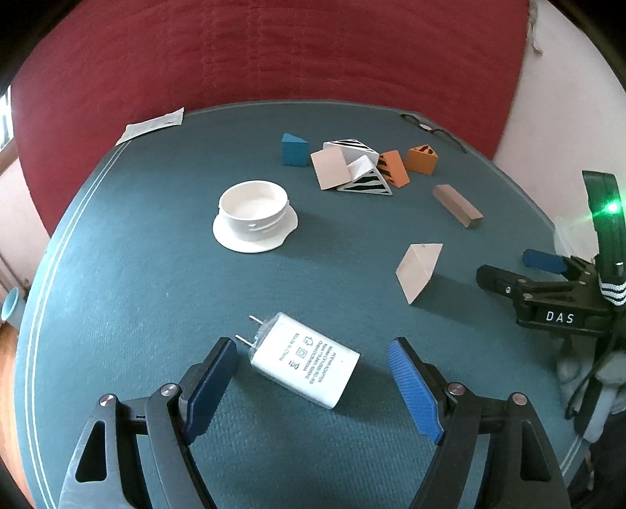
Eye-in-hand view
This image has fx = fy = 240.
1. Can you tell me which is farther away, the point at (185, 235) or the point at (132, 293)?
The point at (185, 235).
2. Can you tell me which is farther away, the point at (490, 121) or the point at (253, 140)?
The point at (490, 121).
3. Can you tell me which is farther away, the point at (362, 129) or the point at (364, 475)?
The point at (362, 129).
